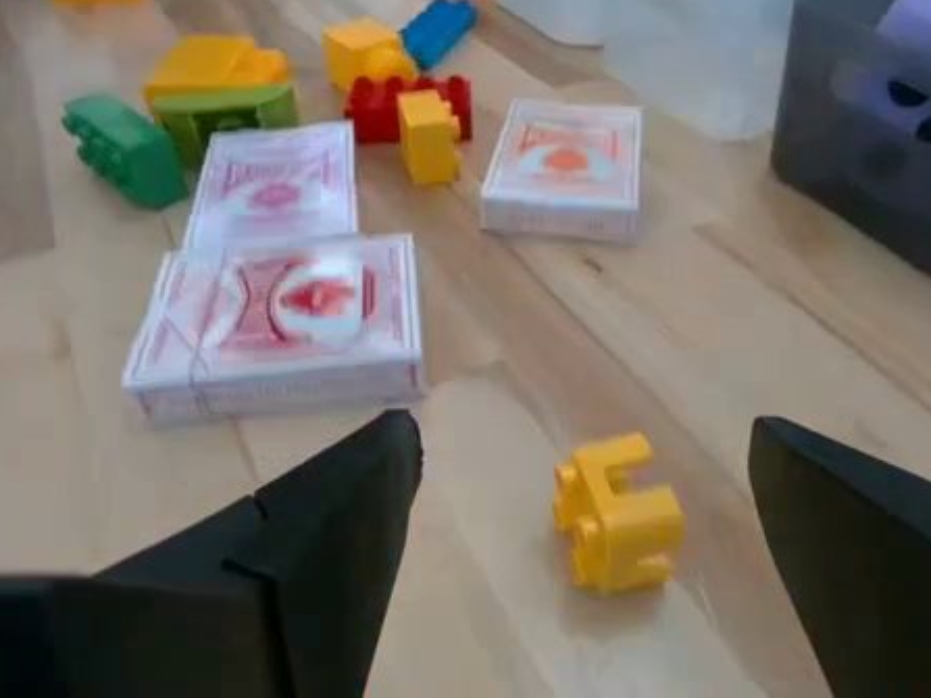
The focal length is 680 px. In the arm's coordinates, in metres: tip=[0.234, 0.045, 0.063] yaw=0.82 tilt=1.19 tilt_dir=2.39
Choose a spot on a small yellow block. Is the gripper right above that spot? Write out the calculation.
Small yellow block: at (625, 524)
Where the gripper would land: (566, 656)
Error right in the image ~ 0.013 m
Error up in the image ~ 0.019 m
Image right, in the arm's axes = (cos(yaw), sin(yaw)) = (cos(0.82), sin(0.82)) = (0.682, 0.731)
Image up, in the arm's axes = (-sin(yaw), cos(yaw)) = (-0.731, 0.682)
Move = error right * image right + error up * image up = 0.013 * (0.682, 0.731) + 0.019 * (-0.731, 0.682) = (-0.005, 0.022) m
Goal = tip + move = (0.234, 0.045) + (-0.005, 0.022) = (0.229, 0.067) m
Length of the move = sqrt((-0.005)**2 + 0.022**2) = 0.023 m
Lined up (within 0.02 m)? 0.023 >= 0.02, so no
